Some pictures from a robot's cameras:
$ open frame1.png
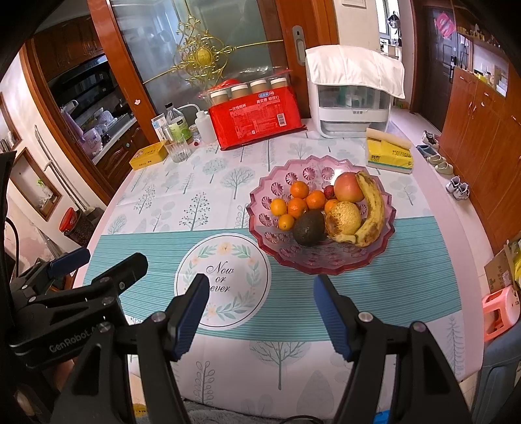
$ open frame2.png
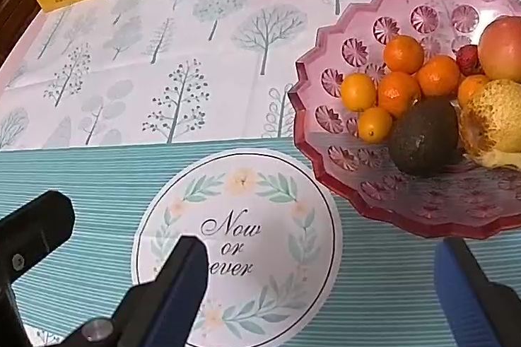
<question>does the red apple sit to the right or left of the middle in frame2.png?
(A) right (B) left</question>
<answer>(A)</answer>
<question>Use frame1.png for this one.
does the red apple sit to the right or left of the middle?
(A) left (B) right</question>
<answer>(B)</answer>
